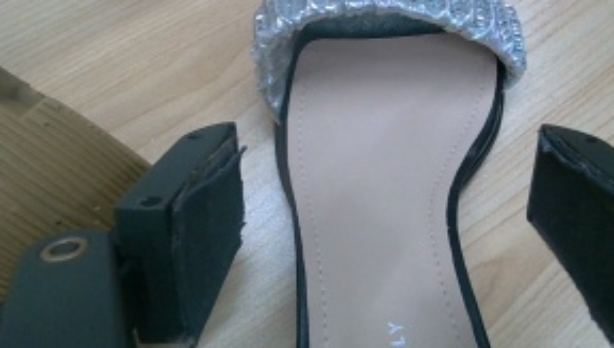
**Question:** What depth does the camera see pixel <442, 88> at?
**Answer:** 16.9 cm.

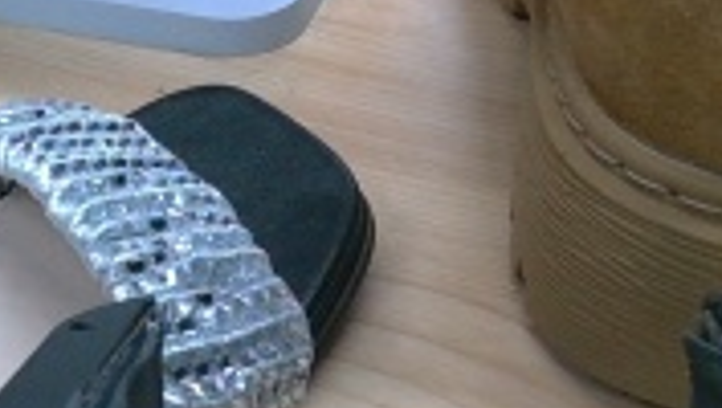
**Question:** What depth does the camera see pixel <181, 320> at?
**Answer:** 12.8 cm.

